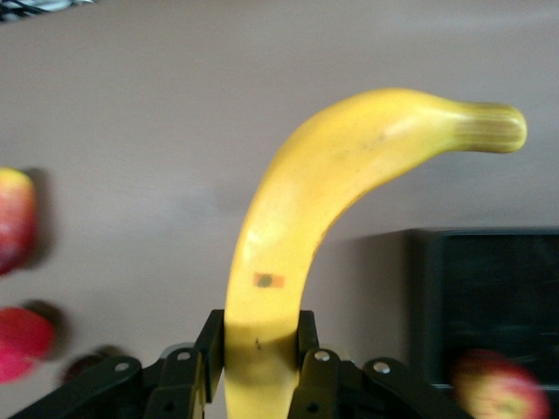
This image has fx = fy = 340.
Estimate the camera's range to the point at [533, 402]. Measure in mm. approx. 305 millimetres
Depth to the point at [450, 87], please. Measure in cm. approx. 35.5 centimetres
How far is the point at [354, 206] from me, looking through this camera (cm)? approx. 37.0 centimetres
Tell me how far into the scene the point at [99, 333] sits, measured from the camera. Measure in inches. approx. 15.7 inches
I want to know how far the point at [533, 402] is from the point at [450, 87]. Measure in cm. approx. 31.2 centimetres
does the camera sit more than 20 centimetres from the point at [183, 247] yes
